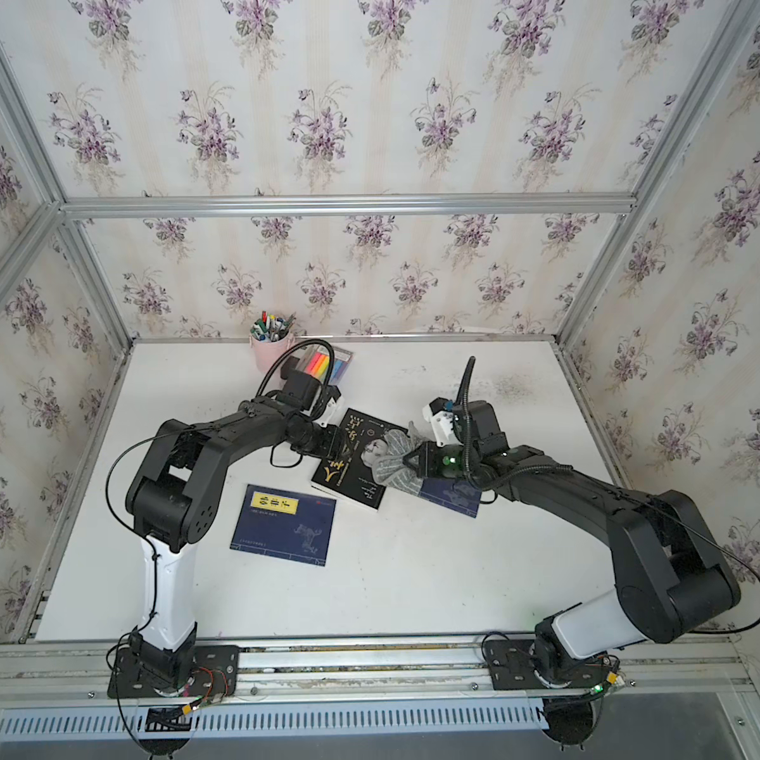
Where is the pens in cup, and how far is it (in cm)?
(268, 329), 112.3 cm
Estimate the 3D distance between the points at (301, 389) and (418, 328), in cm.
56.9
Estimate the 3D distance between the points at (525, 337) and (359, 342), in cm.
46.4
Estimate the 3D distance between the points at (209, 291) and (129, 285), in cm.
19.4
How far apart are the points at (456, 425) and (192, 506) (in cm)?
43.2
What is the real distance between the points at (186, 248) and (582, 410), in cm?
102.1
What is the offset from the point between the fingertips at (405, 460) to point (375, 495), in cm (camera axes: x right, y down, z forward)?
-5.8, 7.6, 2.4
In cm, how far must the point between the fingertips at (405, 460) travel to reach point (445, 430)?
11.1
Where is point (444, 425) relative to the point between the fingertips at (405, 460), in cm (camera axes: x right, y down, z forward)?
6.2, -7.4, -6.2
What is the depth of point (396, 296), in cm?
121.0
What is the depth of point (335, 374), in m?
1.15
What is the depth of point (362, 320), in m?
1.26
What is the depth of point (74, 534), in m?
0.90
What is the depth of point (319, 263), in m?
1.13
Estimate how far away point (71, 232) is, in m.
0.99
